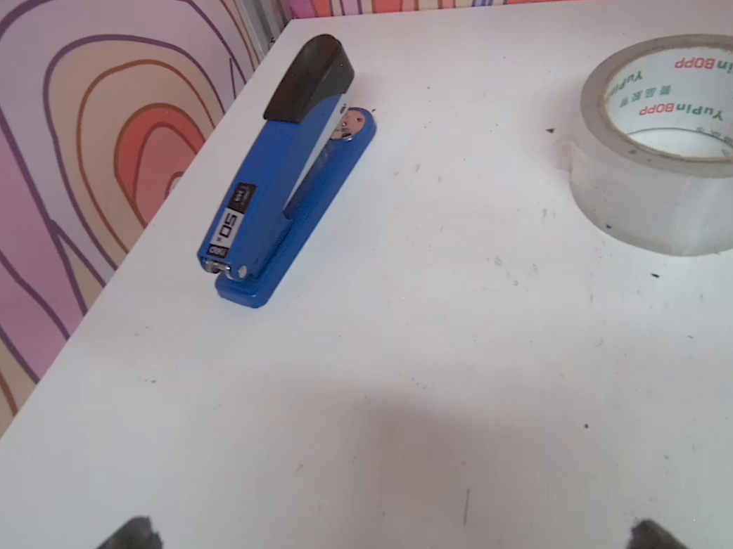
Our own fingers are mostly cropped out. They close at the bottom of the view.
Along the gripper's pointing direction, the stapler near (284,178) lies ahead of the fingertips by 0.187 metres.
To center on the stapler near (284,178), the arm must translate left.
